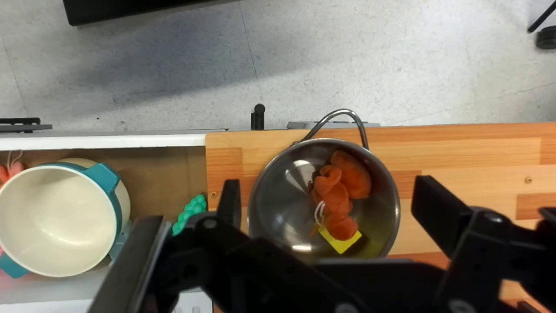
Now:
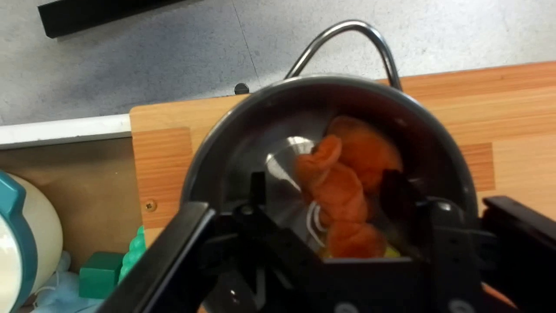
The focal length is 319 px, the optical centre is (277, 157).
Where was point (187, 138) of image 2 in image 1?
[240, 154]
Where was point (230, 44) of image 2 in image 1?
[235, 47]
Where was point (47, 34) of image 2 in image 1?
[70, 23]
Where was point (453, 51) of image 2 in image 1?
[423, 71]
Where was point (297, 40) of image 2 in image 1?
[294, 49]
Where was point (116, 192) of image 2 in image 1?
[170, 179]
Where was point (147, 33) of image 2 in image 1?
[161, 30]
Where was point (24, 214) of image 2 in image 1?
[115, 191]
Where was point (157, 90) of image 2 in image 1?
[167, 81]
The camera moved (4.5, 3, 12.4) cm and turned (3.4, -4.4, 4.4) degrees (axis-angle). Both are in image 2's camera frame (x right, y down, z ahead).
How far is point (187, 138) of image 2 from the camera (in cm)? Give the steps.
Match in image 1: (240, 154)
Lens distortion: small
Corrected for the turn = (240, 154) rotated by (-3.4, 4.4, -4.4) degrees = (265, 175)
Disparity in x = 265 − 187 = 78 px
Pixels from centre = 265 − 277 = -12 px
Depth = (focal length × move right − pixels from centre × move ahead) / disparity = (319 × 4.5 − (-12) × 12.4) / 78 = (1435.5 − (-148.8)) / 78 = 1584.3 / 78 = 20.3 cm
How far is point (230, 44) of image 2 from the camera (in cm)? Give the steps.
Match in image 1: (235, 47)
Lens distortion: small
Corrected for the turn = (235, 47) rotated by (-3.4, 4.4, -4.4) degrees = (253, 71)
Disparity in y = 71 − 44 = 27 px
Pixels from centre = 71 − 157 = -86 px
Depth = (focal length × move down − pixels from centre × move ahead) / disparity = (319 × 3 − (-86) × 12.4) / 27 = (957 − (-1066.4)) / 27 = 2023.4 / 27 = 74.9 cm
